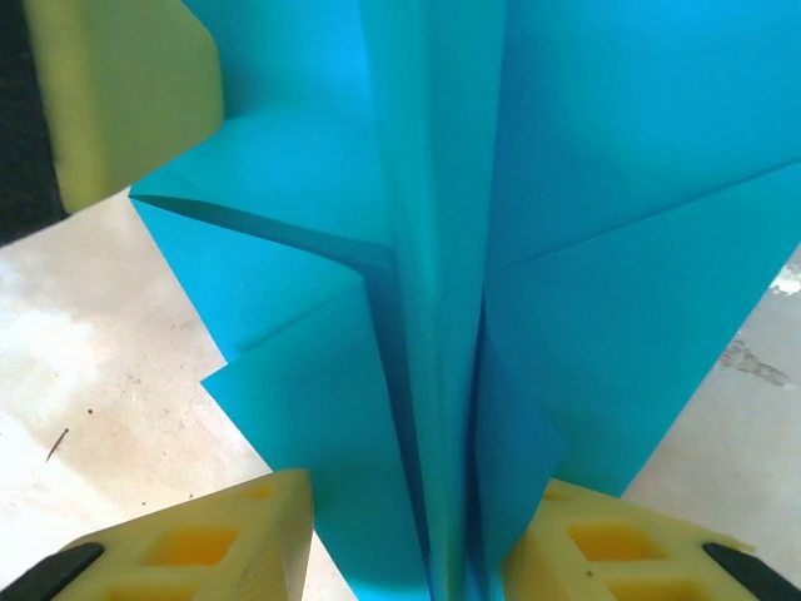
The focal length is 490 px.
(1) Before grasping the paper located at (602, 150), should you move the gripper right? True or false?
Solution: True.
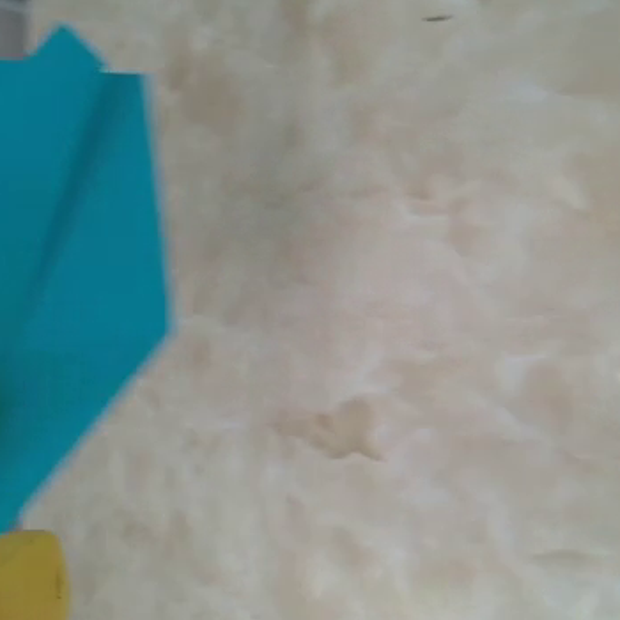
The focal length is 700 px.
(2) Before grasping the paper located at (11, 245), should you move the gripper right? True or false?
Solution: False.
